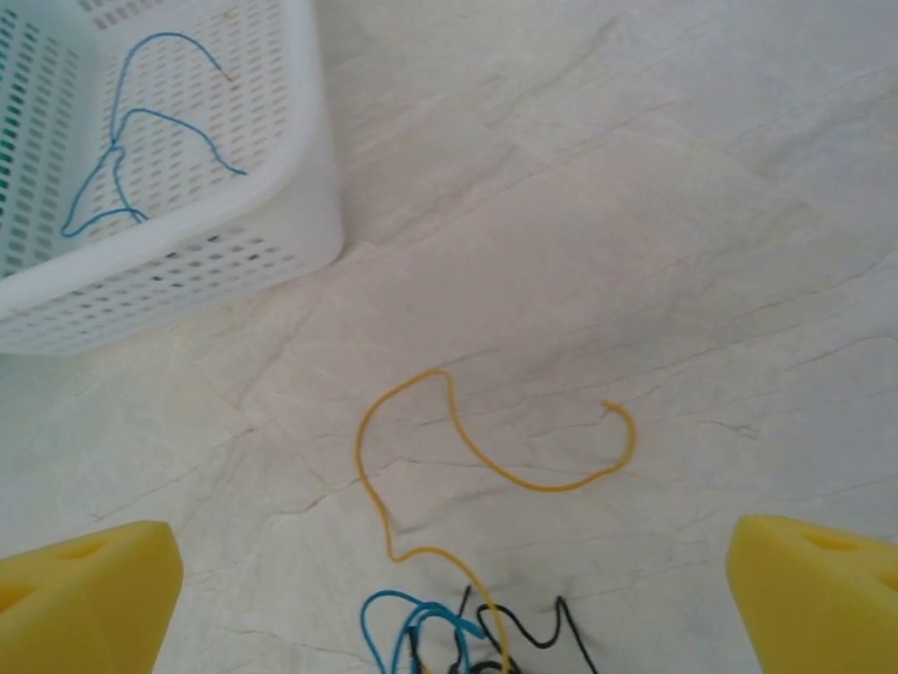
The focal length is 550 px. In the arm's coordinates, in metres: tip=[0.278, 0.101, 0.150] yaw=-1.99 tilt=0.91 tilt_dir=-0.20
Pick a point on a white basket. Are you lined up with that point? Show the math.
White basket: at (302, 211)
Going straight down, the gripper lands at: (550, 567)
Error right in the picture ~ -0.083 m
Error up in the picture ~ 0.138 m
Picture right, in the arm's axes = (cos(yaw), sin(yaw)) = (cos(-1.99), sin(-1.99)) = (-0.407, -0.913)
Picture up, in the arm's axes = (-sin(yaw), cos(yaw)) = (0.913, -0.407)
Move = error right * picture right + error up * picture up = -0.083 * (-0.407, -0.913) + 0.138 * (0.913, -0.407) = (0.160, 0.020) m
New position = tip + move = (0.278, 0.101) + (0.160, 0.020) = (0.438, 0.121) m
Length of the move = sqrt(0.160**2 + 0.020**2) = 0.161 m
Lined up (within 0.02 m)? 0.161 >= 0.02, so no
